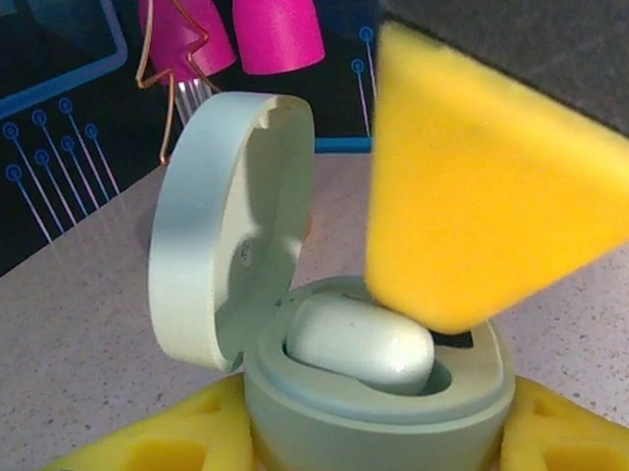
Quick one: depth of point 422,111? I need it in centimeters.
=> 5.3 cm.
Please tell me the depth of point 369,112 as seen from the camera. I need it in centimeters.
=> 72.8 cm.
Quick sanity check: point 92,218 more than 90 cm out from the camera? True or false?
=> False.
